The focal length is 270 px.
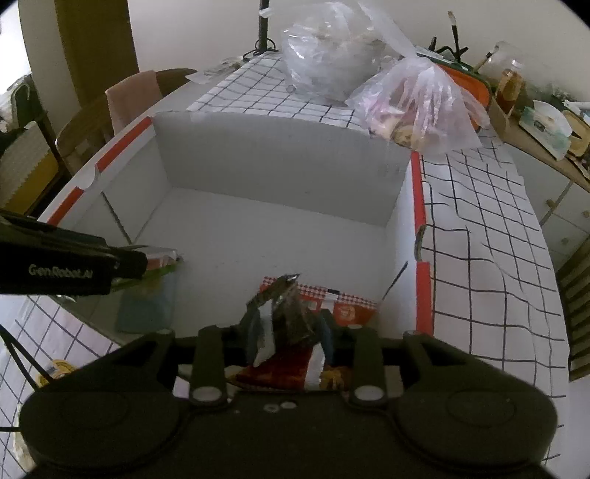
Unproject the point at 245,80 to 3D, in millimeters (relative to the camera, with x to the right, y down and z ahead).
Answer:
(-103, -399, 546)

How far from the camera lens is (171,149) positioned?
10.99 inches

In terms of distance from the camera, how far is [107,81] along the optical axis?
1538 mm

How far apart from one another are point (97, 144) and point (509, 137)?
3.478ft

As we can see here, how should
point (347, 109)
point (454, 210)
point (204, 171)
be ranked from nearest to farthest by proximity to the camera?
point (204, 171)
point (454, 210)
point (347, 109)

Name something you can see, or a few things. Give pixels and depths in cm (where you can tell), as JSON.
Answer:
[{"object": "orange packet", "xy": [346, 309], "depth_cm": 20.9}, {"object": "crumpled dark brown snack packet", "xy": [292, 313]}]

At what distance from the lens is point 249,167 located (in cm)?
28.0

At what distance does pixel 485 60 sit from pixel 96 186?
27.49 inches

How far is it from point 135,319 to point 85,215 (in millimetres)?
108

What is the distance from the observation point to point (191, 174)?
305mm

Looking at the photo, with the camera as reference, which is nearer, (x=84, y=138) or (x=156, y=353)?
(x=156, y=353)

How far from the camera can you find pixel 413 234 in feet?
0.57

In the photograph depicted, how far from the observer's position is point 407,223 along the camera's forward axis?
0.641 ft

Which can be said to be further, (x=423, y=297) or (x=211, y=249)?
(x=211, y=249)

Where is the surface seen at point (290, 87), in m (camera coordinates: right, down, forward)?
(0.000, -0.349, 0.512)

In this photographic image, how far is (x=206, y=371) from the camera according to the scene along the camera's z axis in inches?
2.56

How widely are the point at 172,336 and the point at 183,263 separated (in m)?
0.19

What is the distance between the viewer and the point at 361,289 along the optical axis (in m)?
0.25
